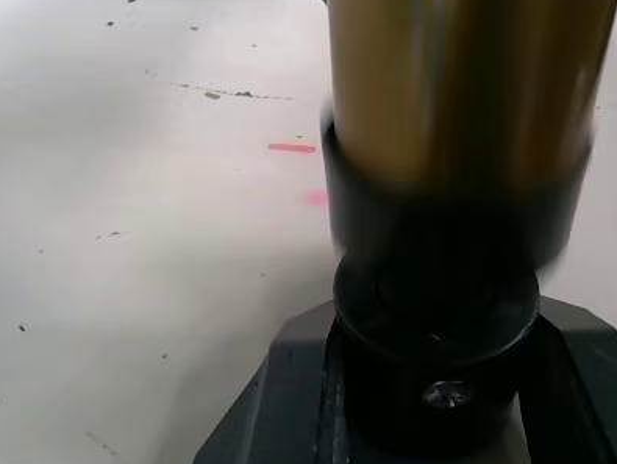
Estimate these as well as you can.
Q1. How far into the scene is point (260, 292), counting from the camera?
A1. Around 4.4 in.

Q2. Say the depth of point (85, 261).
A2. Around 4.8 in.

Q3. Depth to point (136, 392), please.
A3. Around 3.9 in.

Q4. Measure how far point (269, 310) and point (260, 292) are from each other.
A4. Around 0.2 in.

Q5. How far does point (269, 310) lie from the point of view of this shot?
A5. Around 4.3 in.

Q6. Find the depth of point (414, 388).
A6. Around 2.9 in.

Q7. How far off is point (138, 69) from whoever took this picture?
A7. Around 6.9 in.

